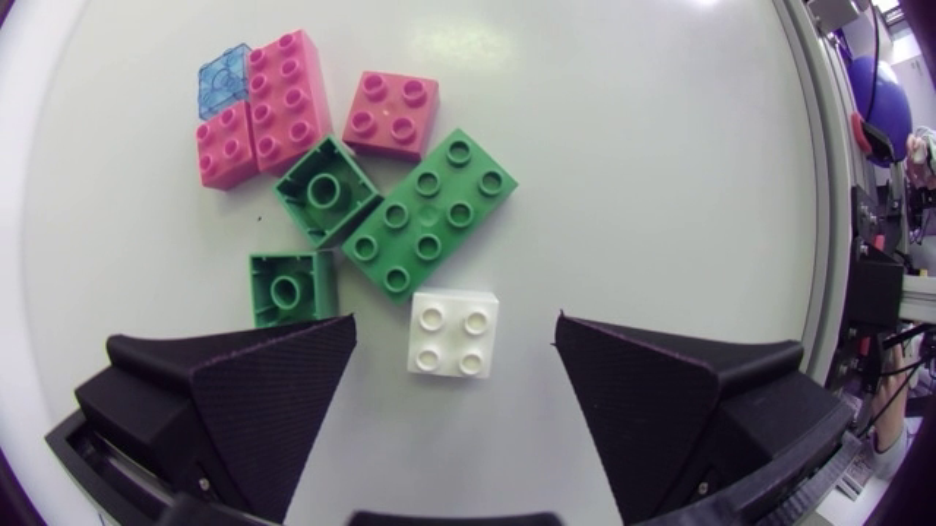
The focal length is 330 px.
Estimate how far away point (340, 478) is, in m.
0.137
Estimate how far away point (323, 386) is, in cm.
9.0
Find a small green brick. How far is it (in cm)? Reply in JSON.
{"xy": [293, 287], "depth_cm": 12.2}
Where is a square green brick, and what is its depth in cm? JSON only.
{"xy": [325, 190], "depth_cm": 12.1}
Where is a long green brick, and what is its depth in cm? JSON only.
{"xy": [432, 215], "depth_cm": 11.7}
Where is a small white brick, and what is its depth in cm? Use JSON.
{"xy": [455, 335], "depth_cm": 11.8}
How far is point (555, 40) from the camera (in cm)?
13.7
